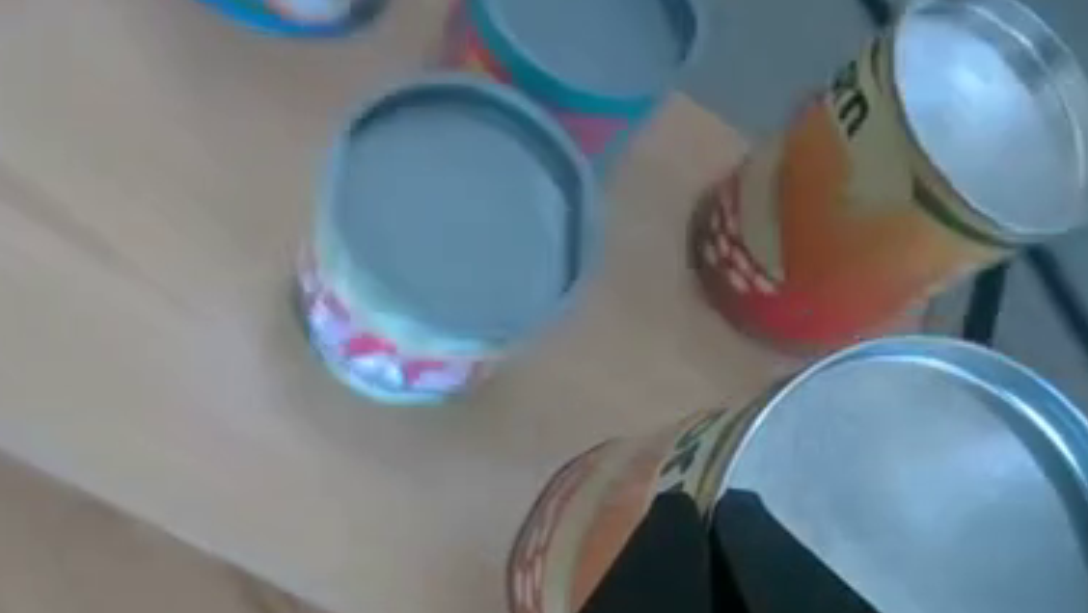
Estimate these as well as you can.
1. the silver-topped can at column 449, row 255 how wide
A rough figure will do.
80 mm.
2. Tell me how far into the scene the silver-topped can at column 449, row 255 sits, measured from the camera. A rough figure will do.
202 mm.
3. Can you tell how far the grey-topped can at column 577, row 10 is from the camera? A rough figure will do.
257 mm.
